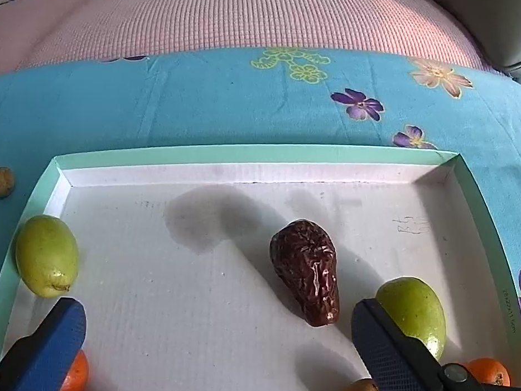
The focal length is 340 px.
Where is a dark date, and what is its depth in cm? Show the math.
Pixel: (302, 252)
Edges: (286, 285), (336, 260)
Apparent size = √((336 - 286)² + (285 - 260)²) = 56 px
Real size ≈ 2.8 cm
Depth = focal length × real size / apparent size = 340 × 2.8 / 56 = 17.0 cm
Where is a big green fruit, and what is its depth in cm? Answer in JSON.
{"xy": [45, 242], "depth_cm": 16.8}
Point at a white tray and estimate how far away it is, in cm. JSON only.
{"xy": [200, 348], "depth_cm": 16.4}
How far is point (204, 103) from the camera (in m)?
0.28
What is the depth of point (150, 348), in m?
0.17
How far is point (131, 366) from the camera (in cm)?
16.0
